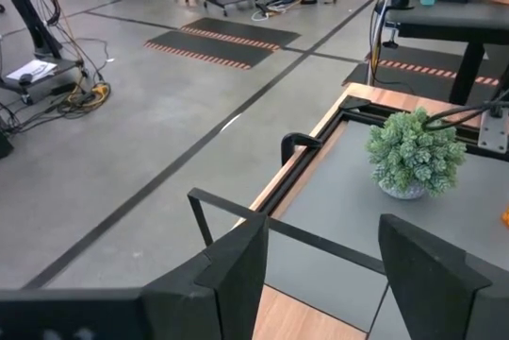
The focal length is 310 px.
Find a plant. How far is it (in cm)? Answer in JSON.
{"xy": [417, 156], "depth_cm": 43.1}
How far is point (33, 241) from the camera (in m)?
1.483
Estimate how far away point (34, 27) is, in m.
2.615
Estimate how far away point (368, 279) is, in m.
0.417
